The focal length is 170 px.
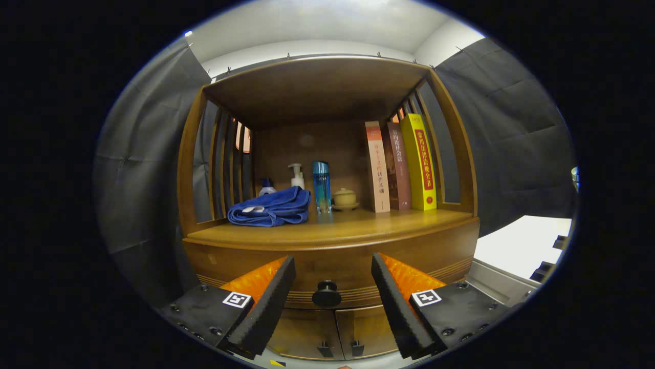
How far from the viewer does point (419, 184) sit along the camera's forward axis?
1.201 ft

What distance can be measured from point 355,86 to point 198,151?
1.056 m

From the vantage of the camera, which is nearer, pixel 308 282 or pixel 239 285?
pixel 239 285

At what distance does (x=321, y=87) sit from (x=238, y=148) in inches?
13.43

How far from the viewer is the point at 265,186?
0.558 meters

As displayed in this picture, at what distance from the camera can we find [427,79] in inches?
10.62

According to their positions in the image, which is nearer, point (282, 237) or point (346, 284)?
point (346, 284)

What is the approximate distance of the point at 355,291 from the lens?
0.209 m

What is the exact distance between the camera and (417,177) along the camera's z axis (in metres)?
0.371

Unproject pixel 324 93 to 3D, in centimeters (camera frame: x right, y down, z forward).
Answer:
(-2.3, -31.6, 39.7)

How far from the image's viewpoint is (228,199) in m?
0.415

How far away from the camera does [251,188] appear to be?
56.5cm

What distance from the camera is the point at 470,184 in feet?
0.749

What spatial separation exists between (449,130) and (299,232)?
37.4cm

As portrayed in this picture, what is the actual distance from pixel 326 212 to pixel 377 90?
0.447 m

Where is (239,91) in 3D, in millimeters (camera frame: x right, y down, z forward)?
(-240, -296, 307)
